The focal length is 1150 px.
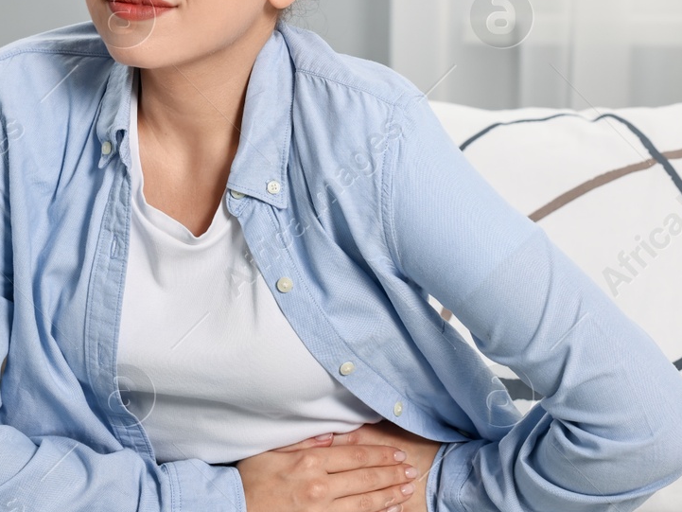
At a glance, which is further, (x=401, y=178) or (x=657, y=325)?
(x=657, y=325)

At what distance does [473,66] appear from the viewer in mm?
2152

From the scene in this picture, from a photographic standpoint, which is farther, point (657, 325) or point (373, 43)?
point (373, 43)

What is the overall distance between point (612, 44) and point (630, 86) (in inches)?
3.3

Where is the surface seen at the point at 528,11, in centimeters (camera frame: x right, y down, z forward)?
(34, -44, 208)

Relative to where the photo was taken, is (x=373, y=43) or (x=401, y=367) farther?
(x=373, y=43)

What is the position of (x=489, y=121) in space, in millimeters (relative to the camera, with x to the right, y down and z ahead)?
(172, -156, 1335)

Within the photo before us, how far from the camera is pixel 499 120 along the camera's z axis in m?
1.33

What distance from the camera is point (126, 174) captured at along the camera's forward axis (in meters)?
0.94

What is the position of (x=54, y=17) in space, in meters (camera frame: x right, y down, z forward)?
(-0.61, -0.51, 2.42)

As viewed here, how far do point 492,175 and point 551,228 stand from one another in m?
0.09

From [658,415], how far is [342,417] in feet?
0.83

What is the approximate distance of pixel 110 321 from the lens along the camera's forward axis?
3.01 ft

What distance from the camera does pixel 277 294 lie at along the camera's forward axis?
908mm

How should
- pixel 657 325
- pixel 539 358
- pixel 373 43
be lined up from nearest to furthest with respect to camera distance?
pixel 539 358 < pixel 657 325 < pixel 373 43

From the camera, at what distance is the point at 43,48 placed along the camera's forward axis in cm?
99

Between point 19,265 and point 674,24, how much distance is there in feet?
4.66

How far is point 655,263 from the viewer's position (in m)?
1.23

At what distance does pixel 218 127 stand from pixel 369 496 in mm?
327

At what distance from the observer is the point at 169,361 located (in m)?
0.91

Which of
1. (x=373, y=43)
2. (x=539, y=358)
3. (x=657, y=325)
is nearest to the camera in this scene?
(x=539, y=358)

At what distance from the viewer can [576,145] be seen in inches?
50.8

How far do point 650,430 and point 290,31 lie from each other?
0.44 m
